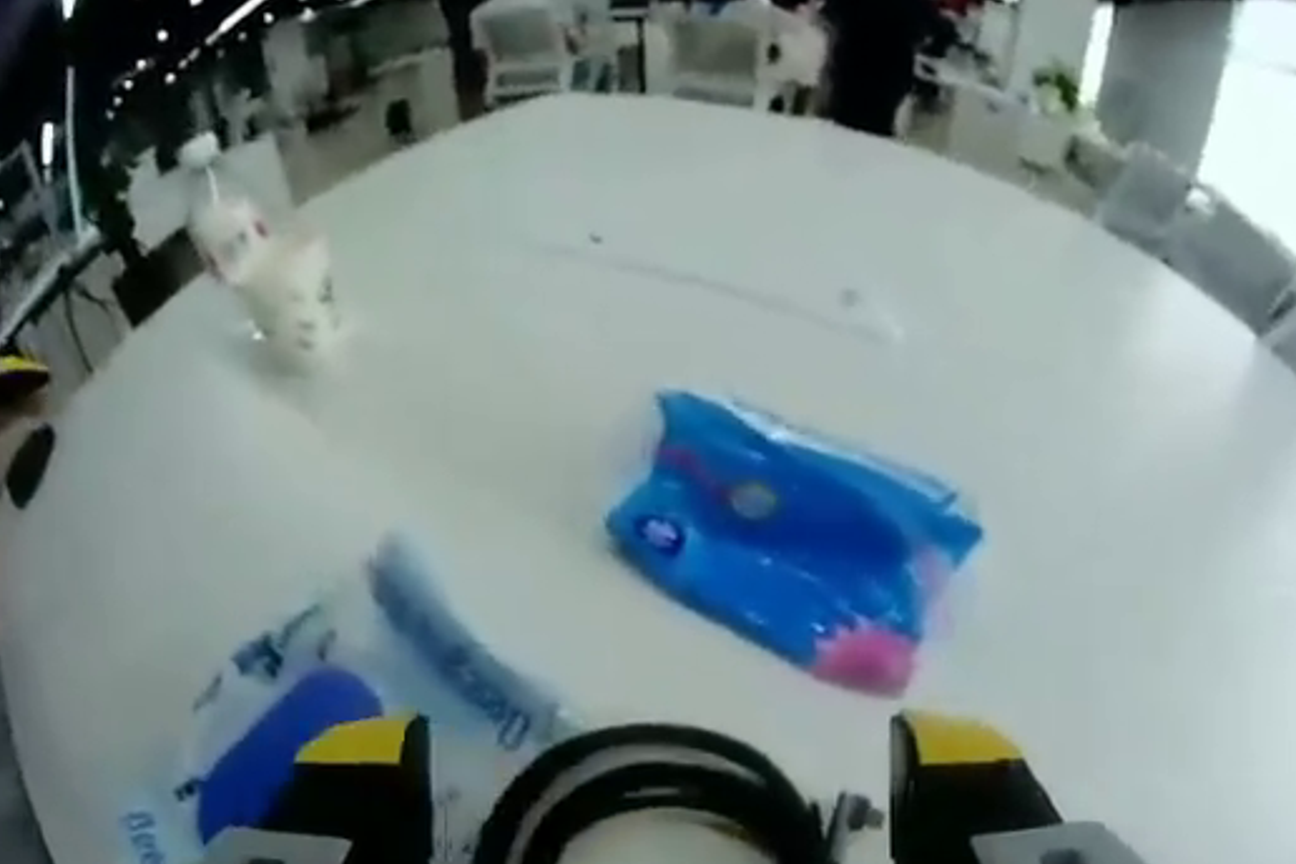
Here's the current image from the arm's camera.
Width across the wipes pack at <822, 548>, please.
(A) 15cm
(B) 8cm
B
At what distance from the camera does the wipes pack at <822, 548> appear?
(A) 20cm
(B) 11cm
A
